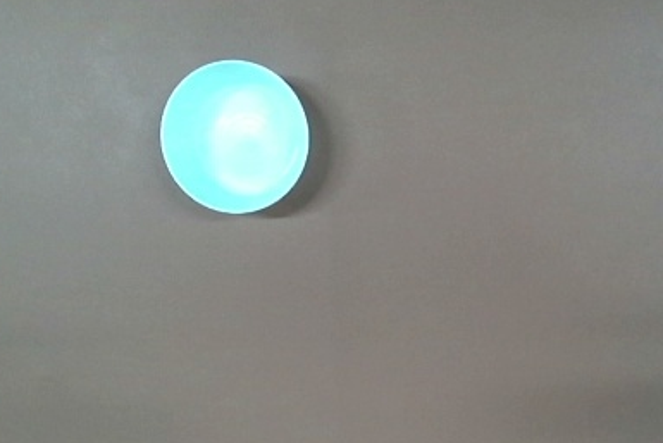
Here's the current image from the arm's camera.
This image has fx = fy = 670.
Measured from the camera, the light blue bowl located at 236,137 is 56cm away.
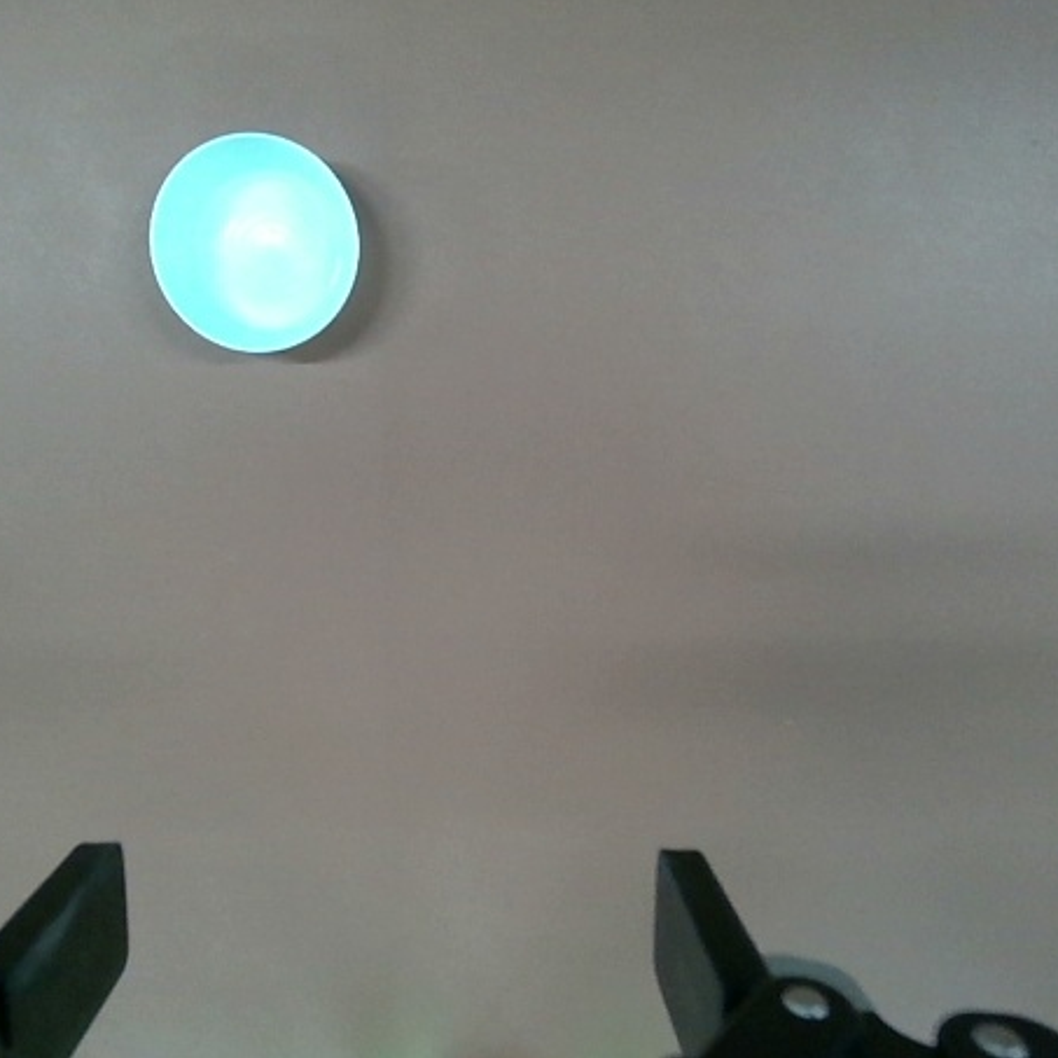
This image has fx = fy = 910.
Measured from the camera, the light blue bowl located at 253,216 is 54cm away.
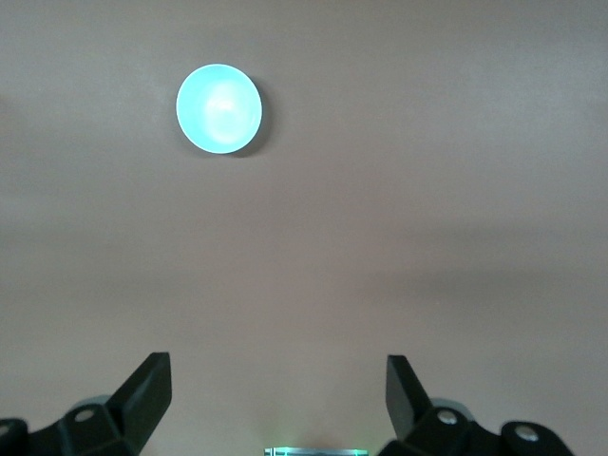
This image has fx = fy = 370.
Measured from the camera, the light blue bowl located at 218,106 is 54cm away.
